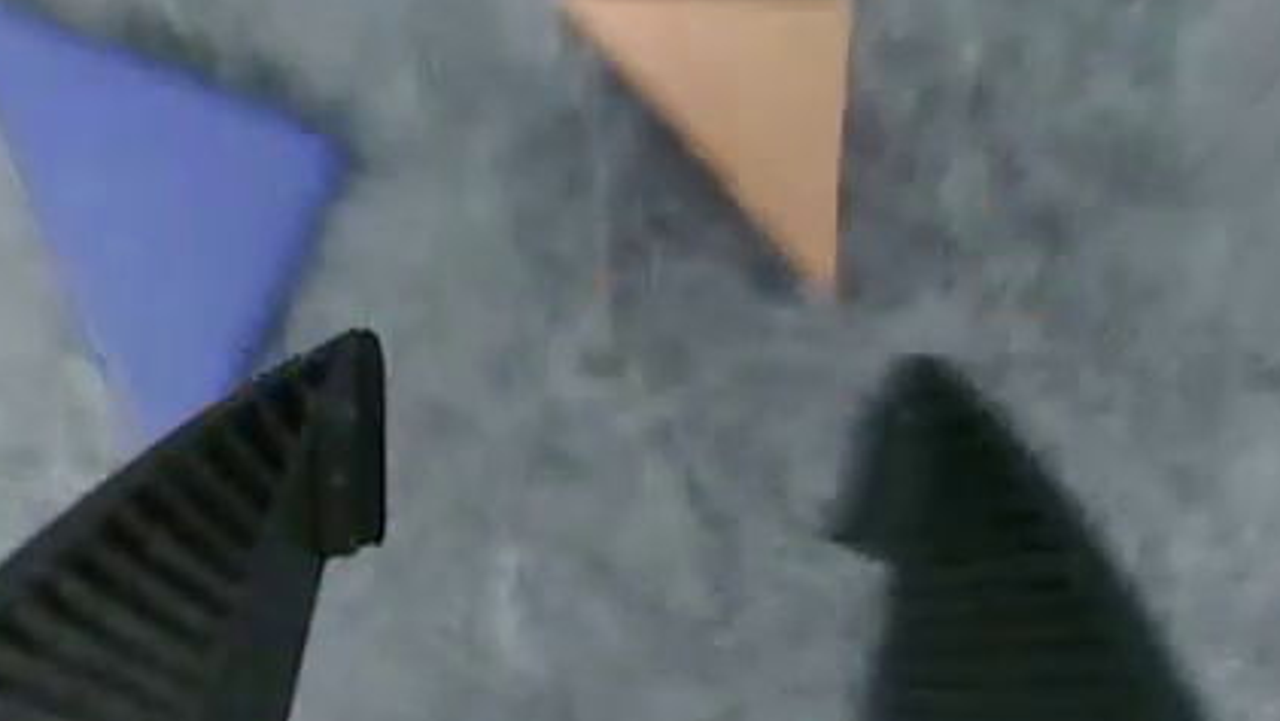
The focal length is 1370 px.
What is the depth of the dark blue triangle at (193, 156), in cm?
14.9
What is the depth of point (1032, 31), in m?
0.168
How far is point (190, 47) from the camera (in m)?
0.161
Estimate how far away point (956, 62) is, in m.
0.167
